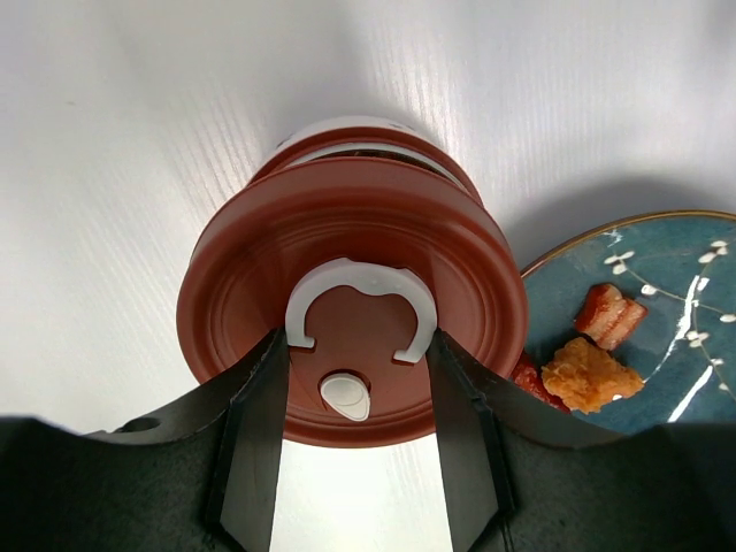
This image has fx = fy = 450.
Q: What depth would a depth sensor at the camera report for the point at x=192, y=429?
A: ~3.2 in.
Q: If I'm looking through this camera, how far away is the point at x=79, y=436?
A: ~2.5 in.
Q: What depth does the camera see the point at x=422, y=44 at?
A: ~7.6 in.
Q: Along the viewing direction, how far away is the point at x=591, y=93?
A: ~8.3 in.
